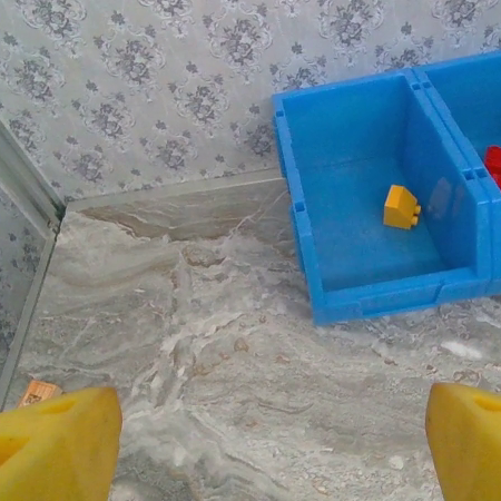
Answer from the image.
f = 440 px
The TCP must translate sideways to align with the small tan scrap at x=39, y=392, by 8.5 in to the left.
The remaining forward travel before the fingers are even with the small tan scrap at x=39, y=392 is 9.4 in.
